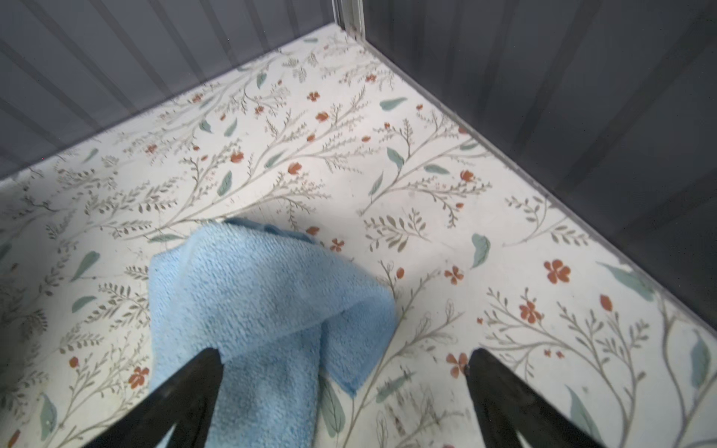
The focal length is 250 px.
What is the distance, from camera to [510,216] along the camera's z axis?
20.1 centimetres

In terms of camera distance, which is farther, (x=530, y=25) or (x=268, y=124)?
(x=268, y=124)

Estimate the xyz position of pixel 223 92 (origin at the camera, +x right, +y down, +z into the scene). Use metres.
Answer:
(-0.174, -0.166, 0.351)

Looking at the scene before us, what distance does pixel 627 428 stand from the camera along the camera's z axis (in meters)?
0.135

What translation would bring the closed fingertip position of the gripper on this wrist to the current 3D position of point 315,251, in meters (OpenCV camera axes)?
(-0.023, -0.030, 0.076)

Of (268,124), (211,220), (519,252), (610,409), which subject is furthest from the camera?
(268,124)

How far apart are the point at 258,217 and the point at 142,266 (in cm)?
11.5

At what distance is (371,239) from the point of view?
21.1 cm

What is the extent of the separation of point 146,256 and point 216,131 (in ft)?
0.509

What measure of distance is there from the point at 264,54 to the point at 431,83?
269 mm

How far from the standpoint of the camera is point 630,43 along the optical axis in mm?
158

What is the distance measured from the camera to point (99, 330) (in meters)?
0.209

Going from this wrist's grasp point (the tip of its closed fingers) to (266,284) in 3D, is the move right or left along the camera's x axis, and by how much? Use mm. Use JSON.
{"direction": "left", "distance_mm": 50}

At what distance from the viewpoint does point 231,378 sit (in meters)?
0.141

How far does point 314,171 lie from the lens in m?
0.256

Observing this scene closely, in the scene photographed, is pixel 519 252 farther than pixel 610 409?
Yes

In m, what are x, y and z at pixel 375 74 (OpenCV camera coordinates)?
(0.035, -0.170, 0.316)

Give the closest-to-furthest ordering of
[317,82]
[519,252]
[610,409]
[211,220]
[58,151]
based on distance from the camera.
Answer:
[610,409] < [519,252] < [211,220] < [317,82] < [58,151]

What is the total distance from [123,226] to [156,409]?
0.275m

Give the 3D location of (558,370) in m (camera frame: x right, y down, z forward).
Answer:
(0.127, 0.084, 0.151)

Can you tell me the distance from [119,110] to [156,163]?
151 millimetres

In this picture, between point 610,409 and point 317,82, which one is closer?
point 610,409

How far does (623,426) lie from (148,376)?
300 millimetres

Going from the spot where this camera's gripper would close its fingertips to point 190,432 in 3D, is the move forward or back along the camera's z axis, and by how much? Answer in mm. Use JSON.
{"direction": "back", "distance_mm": 18}

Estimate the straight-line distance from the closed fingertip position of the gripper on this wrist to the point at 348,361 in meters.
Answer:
0.082

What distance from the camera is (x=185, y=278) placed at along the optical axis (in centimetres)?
15.9

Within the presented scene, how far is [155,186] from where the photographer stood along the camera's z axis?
0.282m
